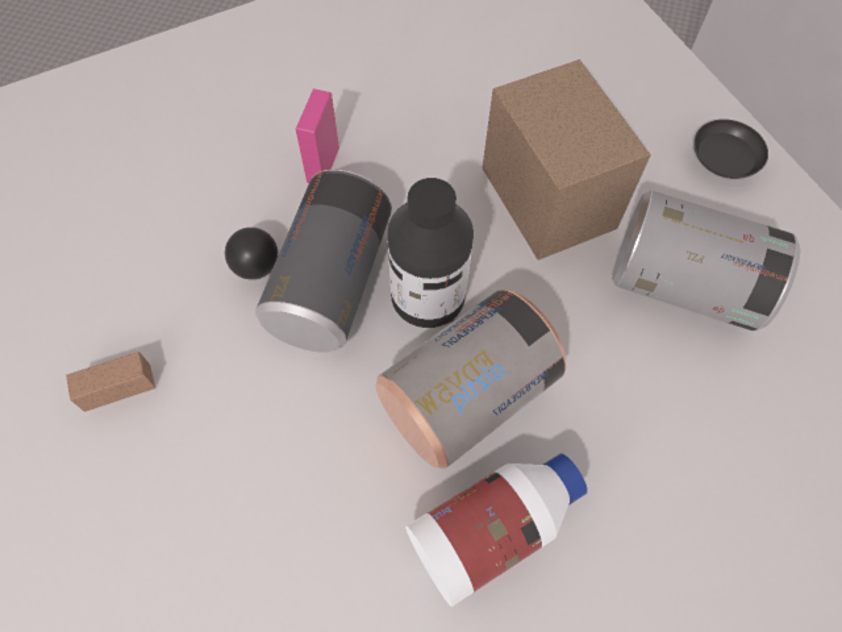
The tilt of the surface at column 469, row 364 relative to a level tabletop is 3 deg.
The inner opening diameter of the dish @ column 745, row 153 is 2.3 inches.
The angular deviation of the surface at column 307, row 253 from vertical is 81 deg.
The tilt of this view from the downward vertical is 27 deg.
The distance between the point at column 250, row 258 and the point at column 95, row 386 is 5.4 inches.
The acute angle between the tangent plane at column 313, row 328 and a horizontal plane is 89 deg.
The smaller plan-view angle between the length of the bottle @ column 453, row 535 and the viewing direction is 58 deg.
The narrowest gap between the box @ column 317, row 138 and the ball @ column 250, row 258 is 2.7 inches.
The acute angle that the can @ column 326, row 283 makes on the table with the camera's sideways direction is 75 deg.
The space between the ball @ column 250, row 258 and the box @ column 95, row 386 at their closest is 3.5 inches.
